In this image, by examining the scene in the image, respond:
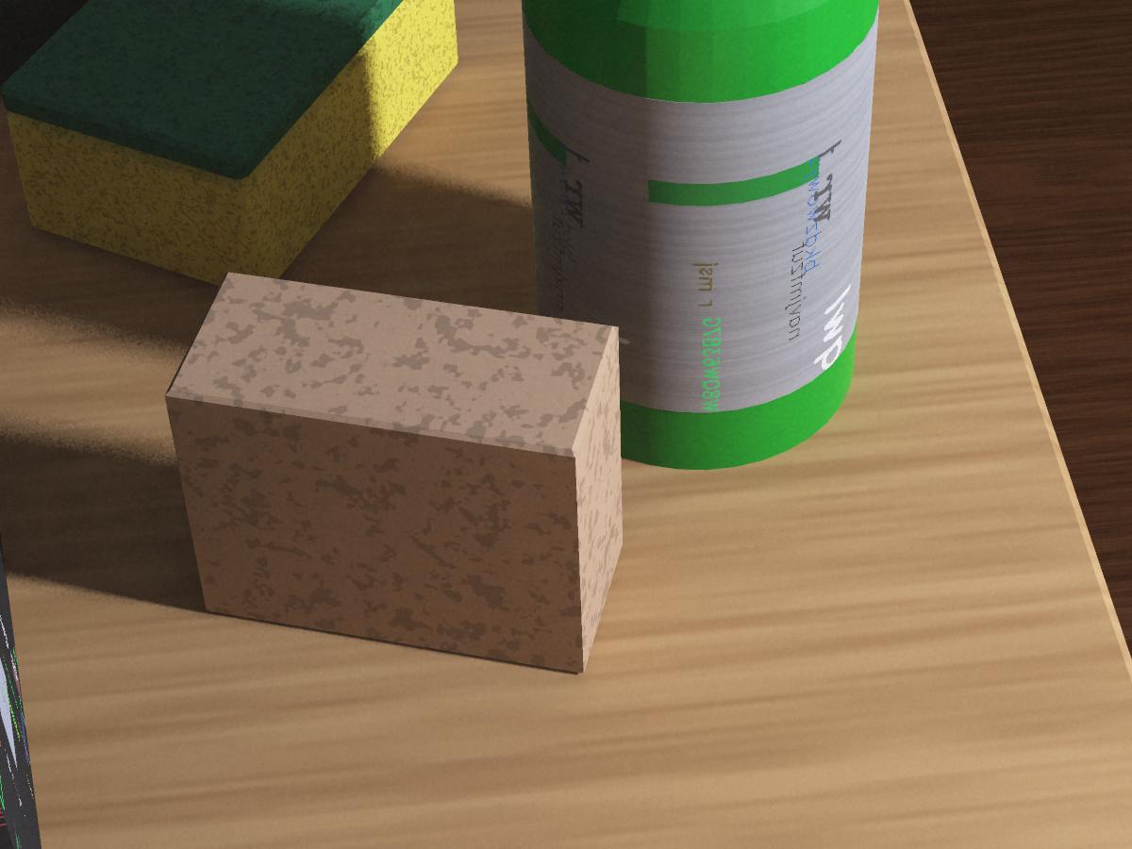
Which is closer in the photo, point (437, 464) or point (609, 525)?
point (437, 464)

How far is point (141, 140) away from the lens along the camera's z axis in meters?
0.496

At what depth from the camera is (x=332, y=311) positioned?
43.0 cm

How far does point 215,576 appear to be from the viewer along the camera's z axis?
448mm

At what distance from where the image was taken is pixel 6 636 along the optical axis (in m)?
0.435

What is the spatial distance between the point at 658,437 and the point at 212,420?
92 mm

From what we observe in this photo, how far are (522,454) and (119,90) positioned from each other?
0.471 feet

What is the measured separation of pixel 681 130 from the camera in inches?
16.59

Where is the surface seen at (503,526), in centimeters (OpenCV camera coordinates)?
(-1.0, 1.7, 42.1)

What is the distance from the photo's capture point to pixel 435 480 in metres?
0.417

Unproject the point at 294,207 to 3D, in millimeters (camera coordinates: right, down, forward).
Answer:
(-54, -43, 513)

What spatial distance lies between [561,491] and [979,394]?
11.2 cm

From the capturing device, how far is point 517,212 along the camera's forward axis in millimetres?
531

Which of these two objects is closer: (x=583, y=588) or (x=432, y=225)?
(x=583, y=588)

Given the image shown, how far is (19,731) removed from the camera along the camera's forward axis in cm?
42.2

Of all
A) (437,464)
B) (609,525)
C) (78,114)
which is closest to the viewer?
(437,464)

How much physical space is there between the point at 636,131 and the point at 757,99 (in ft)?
0.069

